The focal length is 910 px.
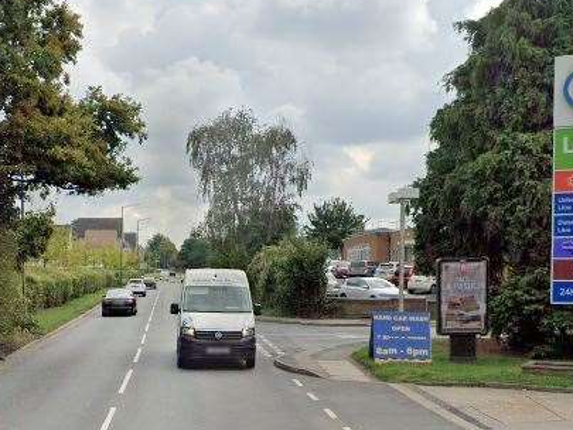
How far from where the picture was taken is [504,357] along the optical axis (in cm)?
2346

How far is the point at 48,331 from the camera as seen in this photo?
34562mm

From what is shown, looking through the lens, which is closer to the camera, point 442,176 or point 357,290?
point 442,176

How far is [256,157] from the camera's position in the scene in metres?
62.1

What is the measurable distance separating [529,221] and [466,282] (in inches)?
139

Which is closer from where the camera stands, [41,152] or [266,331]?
[41,152]

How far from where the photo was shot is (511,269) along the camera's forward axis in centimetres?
2526

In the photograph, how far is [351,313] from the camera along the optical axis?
42.7m

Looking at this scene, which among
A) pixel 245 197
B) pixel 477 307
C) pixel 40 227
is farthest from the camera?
pixel 245 197

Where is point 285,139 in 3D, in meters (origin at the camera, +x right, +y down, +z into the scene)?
(-0.11, -5.18, 62.43)

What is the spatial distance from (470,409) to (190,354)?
807 cm

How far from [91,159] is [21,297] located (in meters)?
5.72

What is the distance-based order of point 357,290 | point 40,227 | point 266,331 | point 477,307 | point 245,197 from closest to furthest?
point 477,307 → point 40,227 → point 266,331 → point 357,290 → point 245,197

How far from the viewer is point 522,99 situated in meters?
26.7

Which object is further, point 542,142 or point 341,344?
point 341,344

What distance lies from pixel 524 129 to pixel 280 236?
35.4m

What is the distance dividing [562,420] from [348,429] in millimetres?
3260

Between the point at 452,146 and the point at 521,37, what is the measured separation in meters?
4.55

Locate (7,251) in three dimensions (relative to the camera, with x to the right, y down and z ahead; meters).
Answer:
(-7.64, 0.99, 24.55)

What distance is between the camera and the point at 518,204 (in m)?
24.6

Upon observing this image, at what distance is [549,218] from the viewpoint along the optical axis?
24.2 metres

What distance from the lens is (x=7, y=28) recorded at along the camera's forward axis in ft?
74.1

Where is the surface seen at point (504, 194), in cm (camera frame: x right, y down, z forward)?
(591, -56, 2527)
